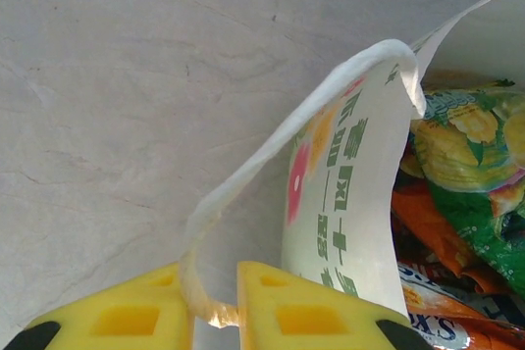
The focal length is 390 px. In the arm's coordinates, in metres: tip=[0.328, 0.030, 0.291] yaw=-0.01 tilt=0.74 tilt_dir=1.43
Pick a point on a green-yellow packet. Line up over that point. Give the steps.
Green-yellow packet: at (474, 146)
Going straight down, the gripper lands at: (179, 254)
Gap right in the image ≈ 0.130 m
Gap up in the image ≈ 0.051 m
Image right, in the arm's axes = (cos(yaw), sin(yaw)) = (cos(-0.01), sin(-0.01)) = (1.000, -0.010)
Image up, in the arm's axes = (-sin(yaw), cos(yaw)) = (0.010, 1.000)
Move = gap right * image right + gap up * image up = 0.130 * (1.000, -0.010) + 0.051 * (0.010, 1.000) = (0.131, 0.050) m
Target = tip + move = (0.328, 0.030) + (0.131, 0.050) = (0.459, 0.080) m
Length of the move = sqrt(0.131^2 + 0.050^2) = 0.140 m
Lined up already (within 0.02 m)? 0.140 >= 0.02, so no
